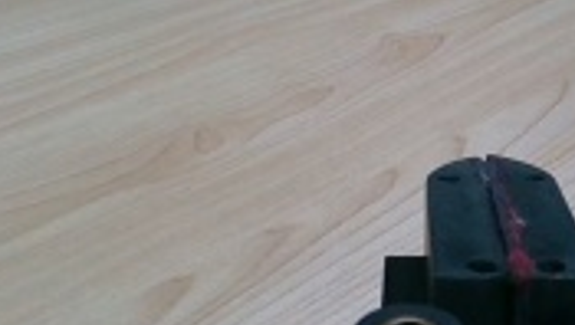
### How far away from the viewer does the spot at pixel (8, 192) sit (inches)? Answer in a sentence.
The distance from the camera to the spot at pixel (8, 192) is 10.6 in.

### whats closer to the camera the spot at pixel (116, 109) or the spot at pixel (349, 195)
Answer in a sentence.
Of the spot at pixel (116, 109) and the spot at pixel (349, 195), the camera is closer to the spot at pixel (349, 195).

### Does the spot at pixel (198, 142) appear closer to the camera than the spot at pixel (27, 300) in this picture? Write 1 for yes and 0 for no.
0

### Tell me the distance between the camera and the spot at pixel (343, 96). [inches] Answer in a sentence.
The distance from the camera to the spot at pixel (343, 96) is 11.8 in.

### How far from the spot at pixel (116, 109) is the spot at pixel (382, 152) (inches)? Answer in a sentence.
The straight-line distance between the spot at pixel (382, 152) and the spot at pixel (116, 109) is 4.3 in.

